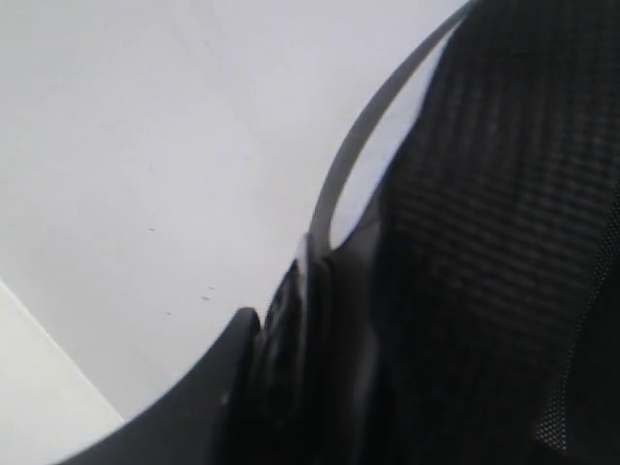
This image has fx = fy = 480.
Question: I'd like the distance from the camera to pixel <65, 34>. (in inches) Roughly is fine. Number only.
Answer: 20

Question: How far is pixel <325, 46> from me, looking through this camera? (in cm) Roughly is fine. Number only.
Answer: 48

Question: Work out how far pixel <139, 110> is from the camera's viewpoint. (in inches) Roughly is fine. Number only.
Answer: 21

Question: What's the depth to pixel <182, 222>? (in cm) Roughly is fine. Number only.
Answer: 58

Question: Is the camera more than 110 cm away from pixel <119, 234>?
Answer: No.

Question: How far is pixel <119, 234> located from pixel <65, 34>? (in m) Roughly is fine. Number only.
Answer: 0.23

